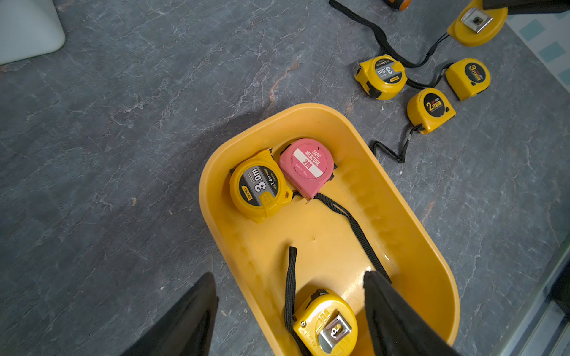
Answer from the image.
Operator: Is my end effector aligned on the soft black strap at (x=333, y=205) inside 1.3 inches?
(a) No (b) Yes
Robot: a
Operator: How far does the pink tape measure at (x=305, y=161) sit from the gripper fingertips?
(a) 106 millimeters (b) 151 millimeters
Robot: b
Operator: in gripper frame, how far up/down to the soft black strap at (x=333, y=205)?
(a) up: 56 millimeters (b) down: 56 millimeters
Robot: b
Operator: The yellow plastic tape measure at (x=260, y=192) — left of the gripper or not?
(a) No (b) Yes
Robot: b
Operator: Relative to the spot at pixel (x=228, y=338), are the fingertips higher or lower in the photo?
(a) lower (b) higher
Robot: b
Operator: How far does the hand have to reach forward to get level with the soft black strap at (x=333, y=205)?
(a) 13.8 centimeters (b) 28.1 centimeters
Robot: a
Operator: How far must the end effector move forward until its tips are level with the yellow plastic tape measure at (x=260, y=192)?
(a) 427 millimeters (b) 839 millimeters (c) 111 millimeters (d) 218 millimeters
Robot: c
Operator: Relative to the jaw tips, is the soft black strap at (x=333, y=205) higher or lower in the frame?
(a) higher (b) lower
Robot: a
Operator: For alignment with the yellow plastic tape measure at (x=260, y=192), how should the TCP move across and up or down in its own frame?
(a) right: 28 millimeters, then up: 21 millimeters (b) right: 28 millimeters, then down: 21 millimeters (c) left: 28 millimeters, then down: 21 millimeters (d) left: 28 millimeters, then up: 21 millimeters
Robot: c
